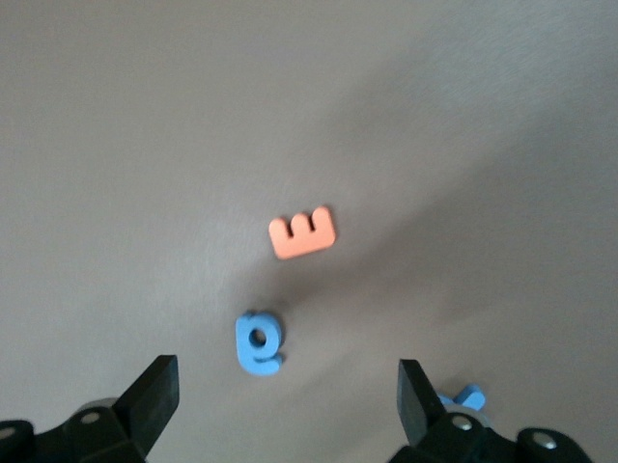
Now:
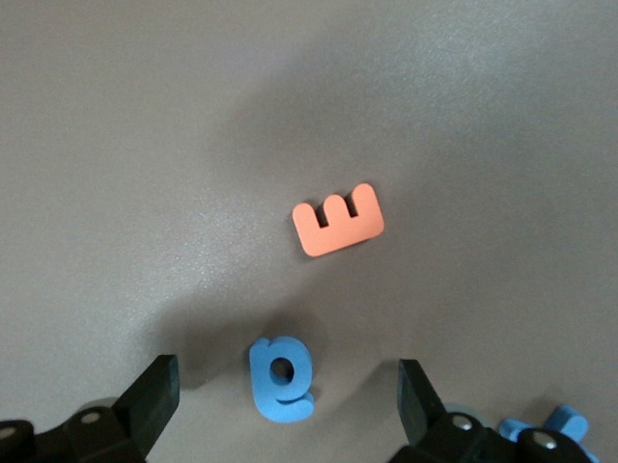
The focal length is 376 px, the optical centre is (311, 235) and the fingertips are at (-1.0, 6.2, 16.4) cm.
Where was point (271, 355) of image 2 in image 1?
[251, 326]
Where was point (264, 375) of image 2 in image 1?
[245, 340]
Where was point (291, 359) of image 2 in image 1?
[264, 330]
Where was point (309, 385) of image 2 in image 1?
[277, 349]
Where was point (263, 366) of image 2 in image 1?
[244, 333]
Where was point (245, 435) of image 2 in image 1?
[231, 382]
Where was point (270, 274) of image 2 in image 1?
[253, 269]
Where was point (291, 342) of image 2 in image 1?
[266, 317]
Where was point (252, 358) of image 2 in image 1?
[237, 327]
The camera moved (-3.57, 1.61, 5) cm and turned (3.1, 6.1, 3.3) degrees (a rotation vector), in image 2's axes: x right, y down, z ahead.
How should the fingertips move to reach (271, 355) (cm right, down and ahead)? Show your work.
Same point in image 1: (251, 326)
Lens distortion: small
With the camera's turn undone = (251, 326) rotated by (-3.1, -6.1, -3.3) degrees = (214, 355)
Shift in x = 214 - 271 = -57 px
Pixels from centre = 214 - 311 = -97 px
Depth = (focal length * move right - pixels from centre * move ahead) / shift = (376 * (-3.57) - (-97) * 5) / (-57) = (-1342.32 - (-485)) / (-57) = -857.32 / (-57) = 15.0 cm
Right of the camera = (x - centre x) * depth / focal length = (271 - 311) * 15.0 / 376 = -1.6 cm
Down from the camera = (y - centre y) * depth / focal length = (355 - 235) * 15.0 / 376 = 4.8 cm
Offset = (right, down, depth) - fingertips = (-1.6, 4.8, 15.0) - (-1.0, 6.2, 16.4) = (-0.6, -1.4, -1.4) cm
Is that point where the fingertips would close? maybe
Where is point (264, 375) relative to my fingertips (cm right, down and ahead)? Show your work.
Same point in image 1: (245, 340)
Lens distortion: small
With the camera's turn undone = (245, 340) rotated by (-3.1, -6.1, -3.3) degrees = (208, 370)
Shift in x = 208 - 264 = -56 px
Pixels from centre = 208 - 311 = -103 px
Depth = (focal length * move right - pixels from centre * move ahead) / shift = (376 * (-3.57) - (-103) * 5) / (-56) = (-1342.32 - (-515)) / (-56) = -827.32 / (-56) = 14.8 cm
Right of the camera = (x - centre x) * depth / focal length = (264 - 311) * 14.8 / 376 = -1.9 cm
Down from the camera = (y - centre y) * depth / focal length = (375 - 235) * 14.8 / 376 = 5.5 cm
Offset = (right, down, depth) - fingertips = (-1.9, 5.5, 14.8) - (-1.0, 6.2, 16.4) = (-0.9, -0.7, -1.6) cm
Is that point where the fingertips would close? yes
